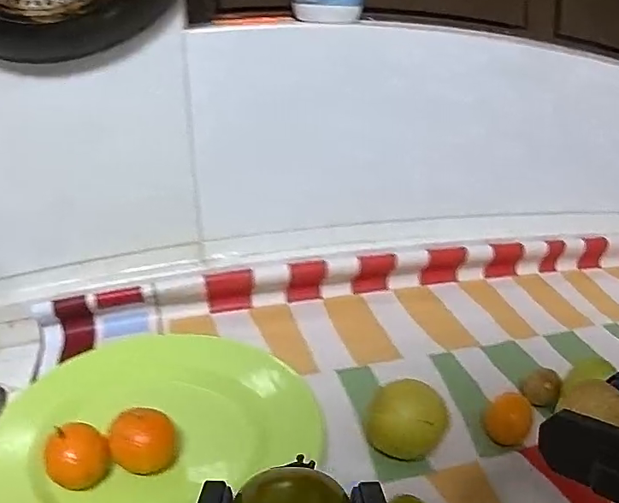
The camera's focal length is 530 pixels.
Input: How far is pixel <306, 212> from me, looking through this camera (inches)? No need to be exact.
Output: 19
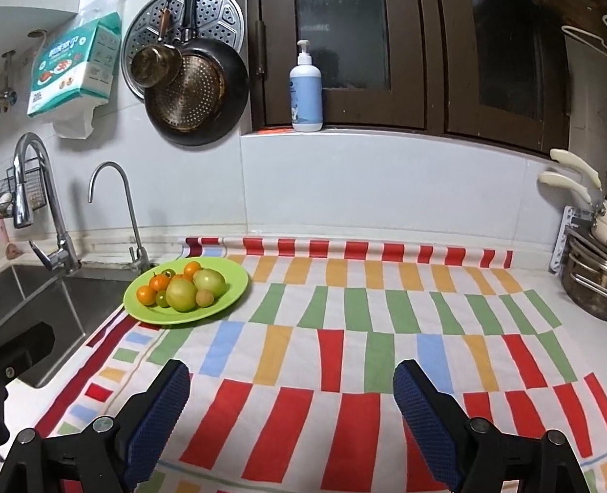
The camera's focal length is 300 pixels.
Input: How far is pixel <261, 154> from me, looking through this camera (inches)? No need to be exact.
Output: 22
